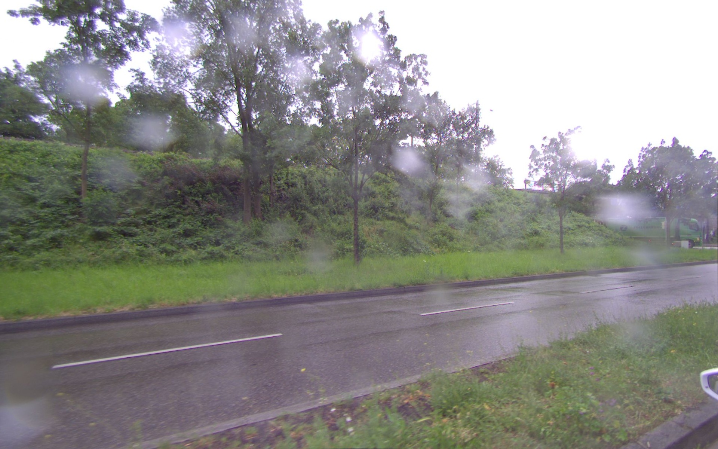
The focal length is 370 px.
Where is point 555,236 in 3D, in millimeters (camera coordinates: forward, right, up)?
(27906, 14667, -678)

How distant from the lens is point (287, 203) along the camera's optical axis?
21.4 m

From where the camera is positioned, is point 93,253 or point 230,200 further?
point 230,200

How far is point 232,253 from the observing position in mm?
15333

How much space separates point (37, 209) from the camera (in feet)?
48.4

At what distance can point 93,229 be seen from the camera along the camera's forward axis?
48.1 ft

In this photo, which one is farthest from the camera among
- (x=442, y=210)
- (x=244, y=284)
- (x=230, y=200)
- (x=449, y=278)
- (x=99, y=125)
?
(x=99, y=125)

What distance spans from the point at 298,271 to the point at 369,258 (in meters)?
4.62

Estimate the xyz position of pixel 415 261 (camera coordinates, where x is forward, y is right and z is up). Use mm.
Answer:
(16338, 2371, -1459)

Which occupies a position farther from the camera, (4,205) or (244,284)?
(4,205)

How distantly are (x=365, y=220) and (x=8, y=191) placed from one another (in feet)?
53.9

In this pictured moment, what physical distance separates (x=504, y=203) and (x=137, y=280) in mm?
29662

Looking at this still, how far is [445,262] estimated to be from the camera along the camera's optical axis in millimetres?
15793

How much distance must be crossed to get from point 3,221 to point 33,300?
9762mm

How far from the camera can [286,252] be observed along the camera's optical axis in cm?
1627

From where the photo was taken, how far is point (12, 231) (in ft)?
45.0

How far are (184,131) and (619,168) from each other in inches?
1361

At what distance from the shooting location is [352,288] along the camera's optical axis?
10514mm

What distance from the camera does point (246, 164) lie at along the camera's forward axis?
743 inches

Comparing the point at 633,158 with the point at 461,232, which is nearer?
the point at 461,232

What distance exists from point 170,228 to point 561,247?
2214 cm

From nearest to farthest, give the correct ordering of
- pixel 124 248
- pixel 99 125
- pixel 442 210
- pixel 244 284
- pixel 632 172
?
1. pixel 244 284
2. pixel 124 248
3. pixel 442 210
4. pixel 632 172
5. pixel 99 125

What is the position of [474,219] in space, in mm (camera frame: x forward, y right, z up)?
(25494, 7802, 525)
